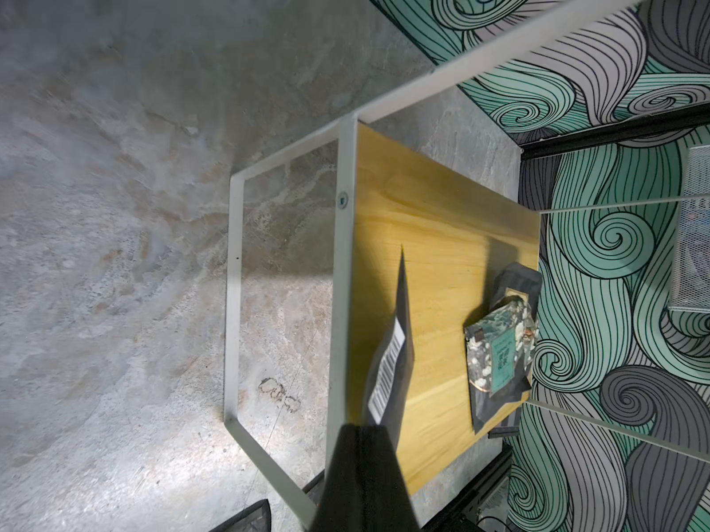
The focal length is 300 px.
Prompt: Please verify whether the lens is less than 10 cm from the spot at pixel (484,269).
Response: No.

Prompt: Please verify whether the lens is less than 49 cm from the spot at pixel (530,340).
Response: Yes.

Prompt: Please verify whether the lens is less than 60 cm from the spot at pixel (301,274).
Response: Yes.

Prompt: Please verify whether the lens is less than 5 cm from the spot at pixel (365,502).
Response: No.

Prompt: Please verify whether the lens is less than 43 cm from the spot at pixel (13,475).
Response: Yes.

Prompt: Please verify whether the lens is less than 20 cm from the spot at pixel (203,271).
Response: No.

